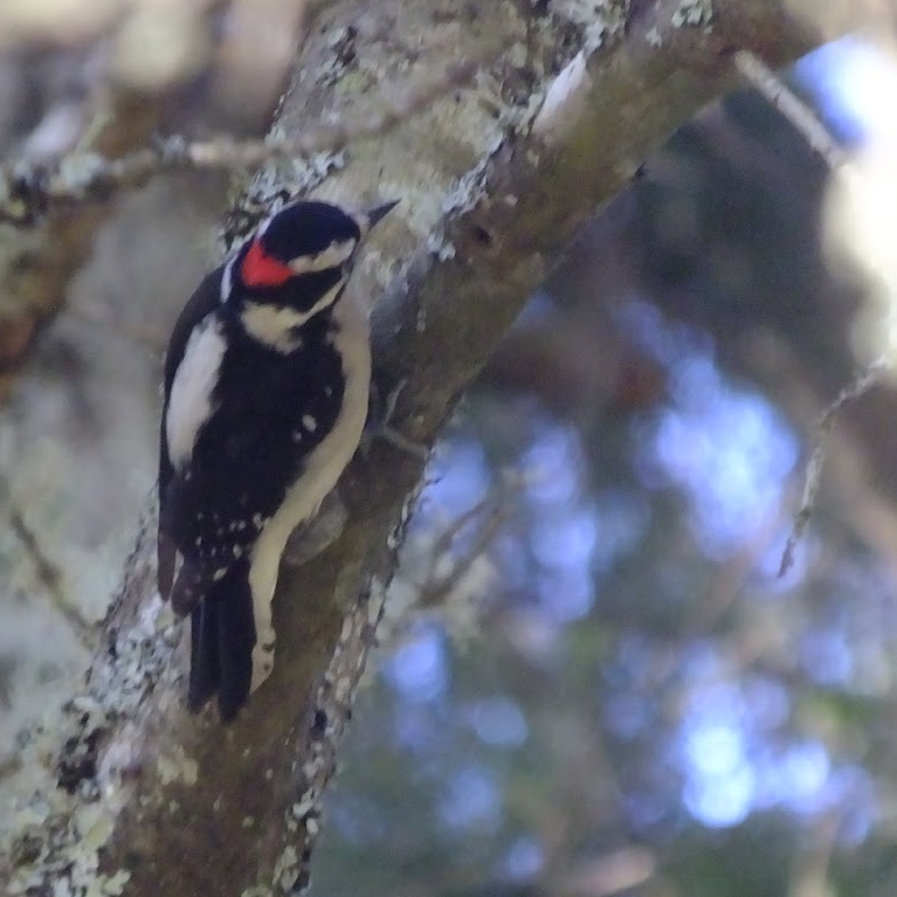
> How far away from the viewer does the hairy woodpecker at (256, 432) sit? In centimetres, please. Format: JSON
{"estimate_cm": 75.2}
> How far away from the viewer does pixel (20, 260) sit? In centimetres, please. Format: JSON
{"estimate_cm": 93.7}
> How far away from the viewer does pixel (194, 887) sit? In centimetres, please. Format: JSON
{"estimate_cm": 69.1}
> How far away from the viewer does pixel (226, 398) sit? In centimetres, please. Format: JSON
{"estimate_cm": 75.9}
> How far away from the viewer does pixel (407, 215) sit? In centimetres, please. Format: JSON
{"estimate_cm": 77.5}
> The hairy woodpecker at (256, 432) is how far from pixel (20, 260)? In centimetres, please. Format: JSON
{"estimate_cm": 22.4}
